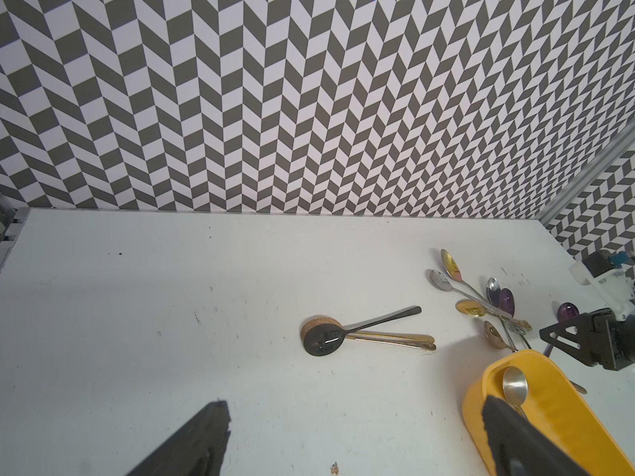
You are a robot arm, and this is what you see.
Between the spot at (450, 314) and the gold spoon at (391, 341), the one that comes first in depth is the gold spoon at (391, 341).
The estimated depth of the spot at (189, 279) from the camera is 15.5 inches.
The z-distance from the camera to the spot at (454, 27) is 14.6 inches.
The Euclidean distance from the spot at (495, 123) to the spot at (612, 332) measures 14.8 inches.
The distance between the camera and the spot at (495, 123) comes out to 19.7 inches.
The actual distance between the spot at (314, 336) and the gold spoon at (391, 341) is close to 4.8 inches.
In the real scene, the spot at (291, 287) and the spot at (189, 279) are separated by 5.7 inches, point to point.
The spot at (612, 332) has a depth from the camera of 12.4 inches.
